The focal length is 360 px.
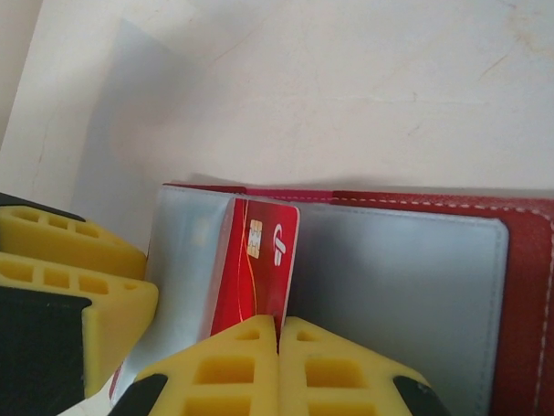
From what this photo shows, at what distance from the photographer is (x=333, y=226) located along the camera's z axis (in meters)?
0.111

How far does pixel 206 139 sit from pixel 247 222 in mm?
70

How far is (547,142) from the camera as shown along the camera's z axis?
8.1 centimetres

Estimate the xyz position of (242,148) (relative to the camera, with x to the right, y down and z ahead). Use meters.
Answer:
(-0.014, -0.025, 0.150)

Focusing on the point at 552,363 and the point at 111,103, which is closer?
the point at 552,363

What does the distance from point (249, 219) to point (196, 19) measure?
143 millimetres

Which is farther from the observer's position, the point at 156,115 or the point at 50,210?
the point at 156,115

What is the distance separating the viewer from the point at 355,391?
6.0cm

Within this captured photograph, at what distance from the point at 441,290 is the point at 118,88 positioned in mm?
248

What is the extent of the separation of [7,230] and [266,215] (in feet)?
0.355

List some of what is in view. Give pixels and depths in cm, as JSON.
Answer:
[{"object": "red credit card", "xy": [258, 262], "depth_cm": 10.4}]

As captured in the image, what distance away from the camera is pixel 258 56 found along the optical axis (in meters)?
0.155

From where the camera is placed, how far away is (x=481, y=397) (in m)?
0.077

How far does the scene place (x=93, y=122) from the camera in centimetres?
27.1

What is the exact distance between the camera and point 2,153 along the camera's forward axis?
0.475m

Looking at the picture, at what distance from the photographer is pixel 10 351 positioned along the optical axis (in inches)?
3.97

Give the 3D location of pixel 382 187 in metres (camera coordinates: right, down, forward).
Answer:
(0.031, -0.006, 0.105)
